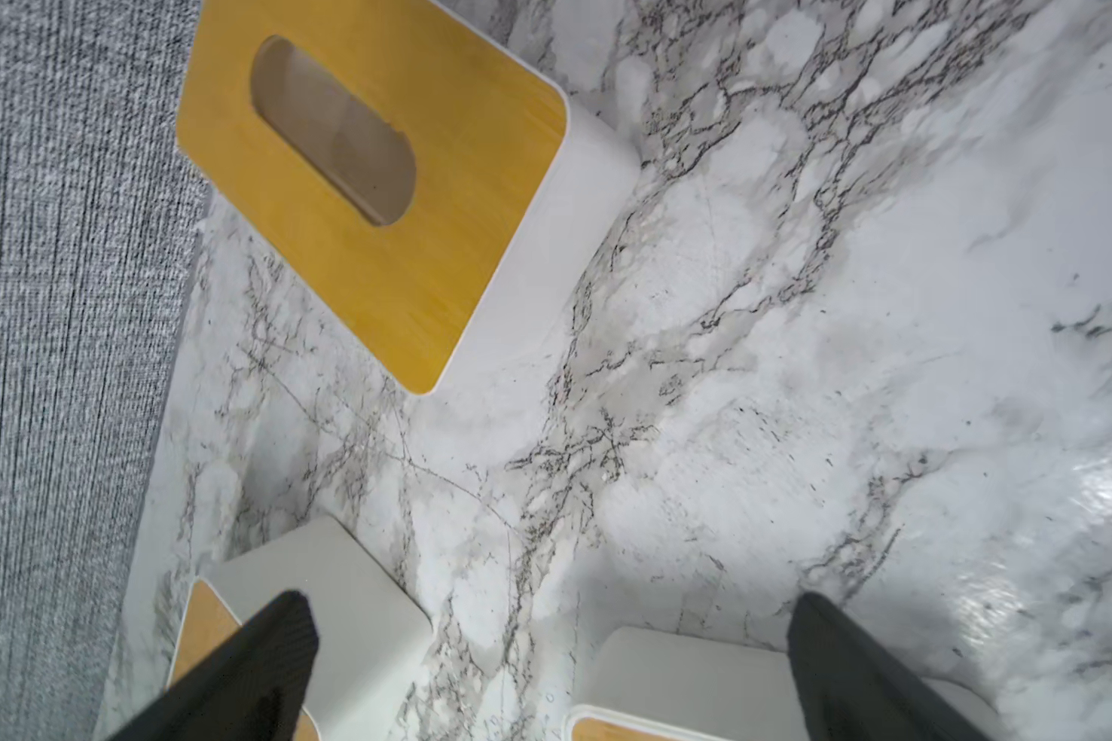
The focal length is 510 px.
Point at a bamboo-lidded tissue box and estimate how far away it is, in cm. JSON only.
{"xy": [420, 170], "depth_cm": 19.9}
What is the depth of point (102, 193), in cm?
38.0
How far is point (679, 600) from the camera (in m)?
0.272
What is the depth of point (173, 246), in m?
0.439
